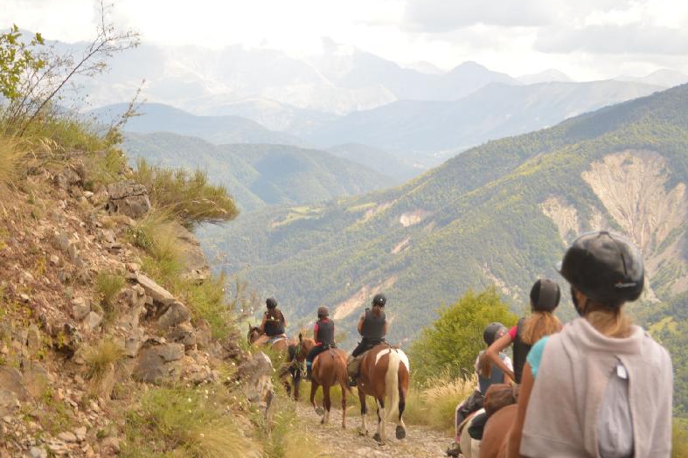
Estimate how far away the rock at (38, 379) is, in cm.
612.1
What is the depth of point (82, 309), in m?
7.557
